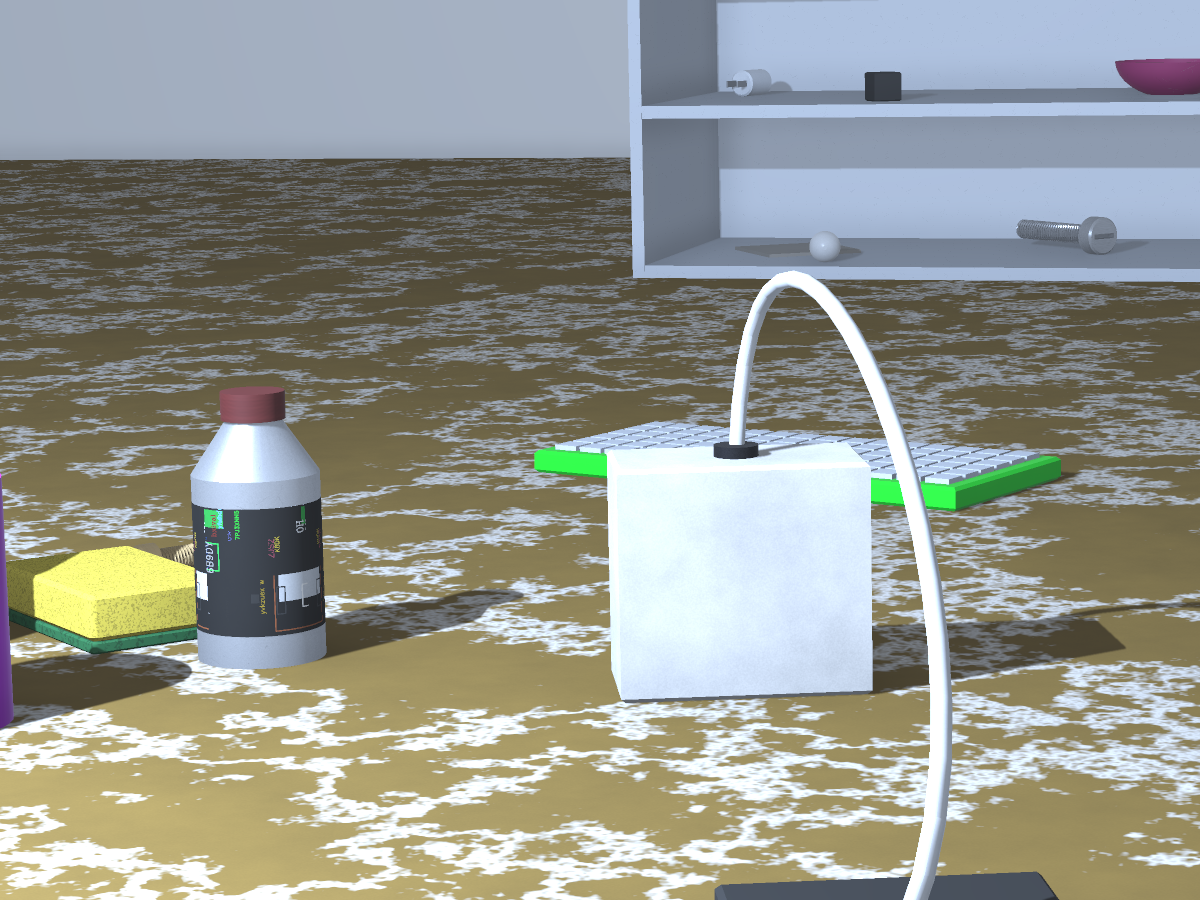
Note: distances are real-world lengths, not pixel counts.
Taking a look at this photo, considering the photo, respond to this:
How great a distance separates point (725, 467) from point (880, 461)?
21.65 inches

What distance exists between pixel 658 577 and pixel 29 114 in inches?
164.41

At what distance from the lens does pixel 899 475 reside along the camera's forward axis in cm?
107.4

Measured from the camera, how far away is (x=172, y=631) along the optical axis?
4.919ft

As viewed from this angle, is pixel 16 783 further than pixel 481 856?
Yes

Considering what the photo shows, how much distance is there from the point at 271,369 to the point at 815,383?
17.72 inches

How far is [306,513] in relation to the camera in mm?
1443

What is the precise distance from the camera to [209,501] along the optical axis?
1435mm

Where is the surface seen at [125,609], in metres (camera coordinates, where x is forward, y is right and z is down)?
(1.484, -0.224, 0.075)

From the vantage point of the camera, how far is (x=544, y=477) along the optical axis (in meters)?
1.957

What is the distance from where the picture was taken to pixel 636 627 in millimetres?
1353

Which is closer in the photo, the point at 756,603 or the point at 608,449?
the point at 756,603

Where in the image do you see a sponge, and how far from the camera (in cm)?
(104, 599), 147.7 cm

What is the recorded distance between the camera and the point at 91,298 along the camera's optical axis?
308.2 centimetres

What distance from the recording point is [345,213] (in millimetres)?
4064

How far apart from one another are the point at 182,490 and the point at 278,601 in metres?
0.514

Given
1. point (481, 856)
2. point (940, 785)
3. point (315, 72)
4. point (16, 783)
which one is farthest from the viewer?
point (315, 72)

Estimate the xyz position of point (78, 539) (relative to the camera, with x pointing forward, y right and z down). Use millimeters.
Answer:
(1779, -295, 51)
